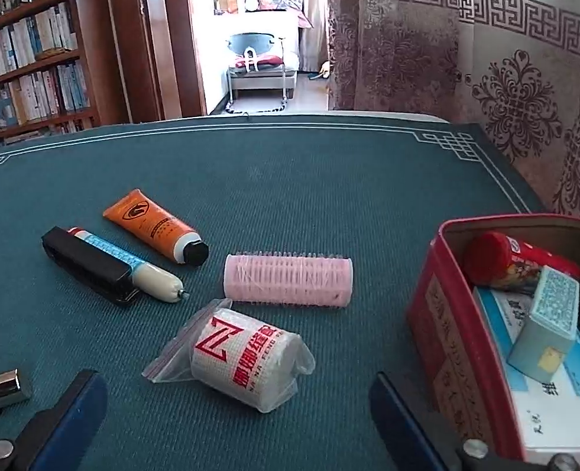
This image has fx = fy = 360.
Work out how far the spot at pixel column 537, row 358 is from the camera's viewpoint.
The spot at pixel column 537, row 358 sits about 4.5in away.
Compare the spot at pixel column 514, row 238 with the spot at pixel column 289, row 24: which one is closer to the camera?
The spot at pixel column 514, row 238 is in front.
What's the camera depth reading for the spot at pixel column 531, row 130?
It's about 14.6in away.
what depth is the spot at pixel column 223, row 250 at
Around 9.6in.
Verify: the spot at pixel column 27, row 439 has smaller depth from the camera than the spot at pixel column 83, row 210.
yes
Estimate the distance that separates the spot at pixel column 537, row 358 and the spot at pixel column 514, row 238.
Looks like 3.4in.
